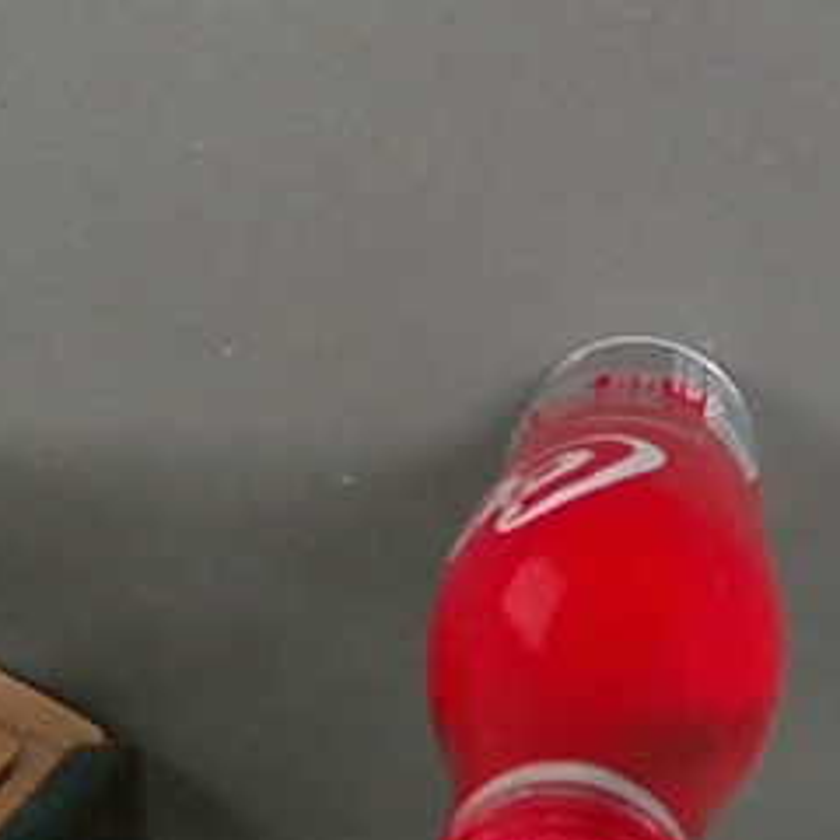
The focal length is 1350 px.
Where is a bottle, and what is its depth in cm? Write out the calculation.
Position in the image: (607, 617)
Edge pixels: (437, 728), (758, 747)
Span in the image = sqrt((758 - 437)^2 + (747 - 728)^2) = 322 px
Physical span: about 4.2 cm
Depth = focal length * physical span / span in the image = 1350 * 4.2 / 322 = 17.6 cm
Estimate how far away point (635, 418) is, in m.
0.232
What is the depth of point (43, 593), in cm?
31.2
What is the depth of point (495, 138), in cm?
29.1
